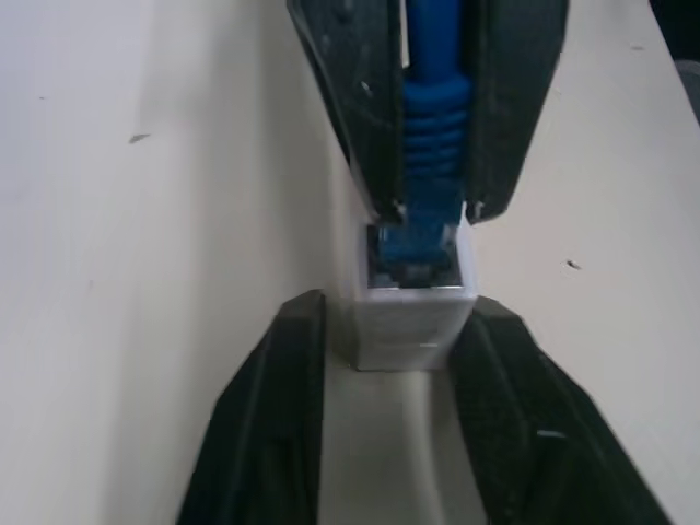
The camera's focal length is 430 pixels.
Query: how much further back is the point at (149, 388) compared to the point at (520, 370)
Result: Approx. 1.1 inches.
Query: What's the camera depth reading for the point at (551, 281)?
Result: Approx. 4.0 inches.
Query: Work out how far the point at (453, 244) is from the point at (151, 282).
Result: Approx. 3.0 inches.
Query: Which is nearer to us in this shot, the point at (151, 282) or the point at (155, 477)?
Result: The point at (155, 477).
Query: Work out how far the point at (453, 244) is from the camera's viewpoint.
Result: Approx. 3.0 inches.
